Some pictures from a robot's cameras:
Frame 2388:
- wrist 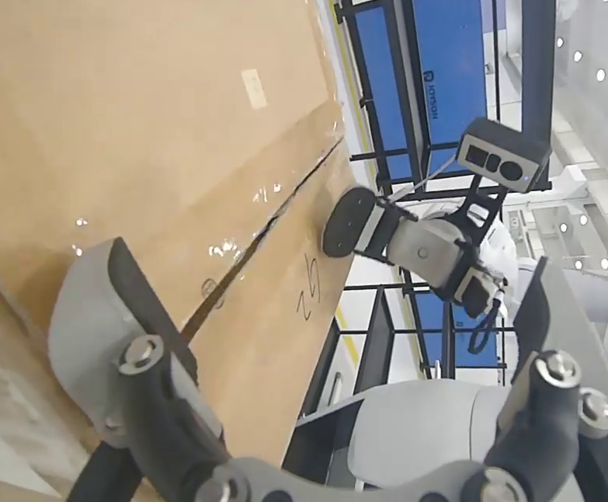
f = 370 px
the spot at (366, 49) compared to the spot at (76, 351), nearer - The spot at (76, 351).
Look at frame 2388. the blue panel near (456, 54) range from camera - 2.5 metres.
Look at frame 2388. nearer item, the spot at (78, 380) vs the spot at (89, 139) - The spot at (78, 380).
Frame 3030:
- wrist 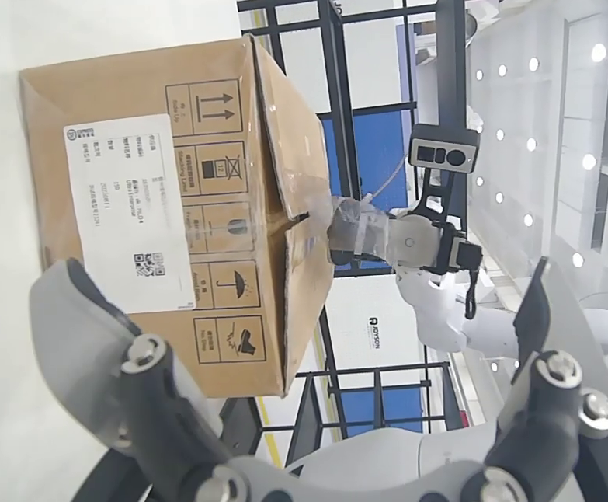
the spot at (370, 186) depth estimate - 3.1 metres.
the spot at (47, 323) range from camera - 0.1 metres.
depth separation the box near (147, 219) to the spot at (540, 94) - 5.0 metres.
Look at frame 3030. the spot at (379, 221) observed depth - 0.3 metres.
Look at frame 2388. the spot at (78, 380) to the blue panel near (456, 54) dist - 3.1 metres.
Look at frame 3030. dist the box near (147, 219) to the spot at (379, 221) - 0.2 metres.
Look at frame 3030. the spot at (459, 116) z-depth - 0.9 metres.
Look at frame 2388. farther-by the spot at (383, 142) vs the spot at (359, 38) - 0.5 metres.
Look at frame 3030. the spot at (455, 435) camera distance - 0.5 metres.
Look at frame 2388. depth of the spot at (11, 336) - 0.1 metres.
